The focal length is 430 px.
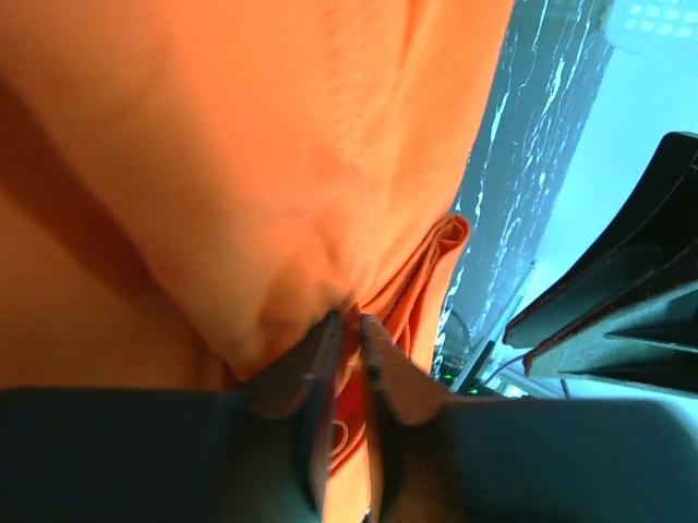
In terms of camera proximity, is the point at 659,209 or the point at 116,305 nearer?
the point at 116,305

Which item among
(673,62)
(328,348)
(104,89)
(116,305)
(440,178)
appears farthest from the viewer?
(673,62)

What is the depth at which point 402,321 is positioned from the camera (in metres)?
0.16

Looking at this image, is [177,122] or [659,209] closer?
[177,122]

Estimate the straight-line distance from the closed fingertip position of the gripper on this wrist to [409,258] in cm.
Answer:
3.8

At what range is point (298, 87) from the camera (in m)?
0.09

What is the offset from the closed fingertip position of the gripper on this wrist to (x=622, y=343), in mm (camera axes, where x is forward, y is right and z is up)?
(34, 120, -15)

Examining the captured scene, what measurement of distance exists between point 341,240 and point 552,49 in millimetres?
242

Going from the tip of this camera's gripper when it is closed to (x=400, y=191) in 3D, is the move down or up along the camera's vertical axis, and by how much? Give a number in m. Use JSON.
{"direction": "up", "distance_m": 0.045}

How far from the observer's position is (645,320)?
0.586 feet

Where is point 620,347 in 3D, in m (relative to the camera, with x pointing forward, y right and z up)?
(0.185, 0.118, -0.036)

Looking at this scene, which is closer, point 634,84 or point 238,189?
point 238,189

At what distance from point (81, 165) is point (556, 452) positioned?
0.242 feet

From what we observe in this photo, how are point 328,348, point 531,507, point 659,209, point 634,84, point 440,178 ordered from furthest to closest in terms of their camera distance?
1. point 634,84
2. point 659,209
3. point 440,178
4. point 328,348
5. point 531,507

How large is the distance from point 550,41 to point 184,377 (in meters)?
0.28

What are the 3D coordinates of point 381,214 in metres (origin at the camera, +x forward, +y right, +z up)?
(0.140, 0.010, 0.017)

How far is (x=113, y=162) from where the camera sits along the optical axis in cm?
6.8

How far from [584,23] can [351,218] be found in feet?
1.02

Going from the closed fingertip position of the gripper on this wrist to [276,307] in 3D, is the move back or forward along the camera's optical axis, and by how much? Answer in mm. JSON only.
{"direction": "back", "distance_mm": 38}

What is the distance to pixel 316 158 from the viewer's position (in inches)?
4.22

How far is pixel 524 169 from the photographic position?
1.155 ft

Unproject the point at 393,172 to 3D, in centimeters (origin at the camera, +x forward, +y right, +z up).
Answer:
(13.9, 1.4, 3.0)

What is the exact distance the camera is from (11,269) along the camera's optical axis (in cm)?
6.7

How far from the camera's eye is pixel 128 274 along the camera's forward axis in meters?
0.08

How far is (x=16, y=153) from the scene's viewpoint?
0.06 meters

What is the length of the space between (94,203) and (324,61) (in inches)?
2.28

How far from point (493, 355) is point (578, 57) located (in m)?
0.43
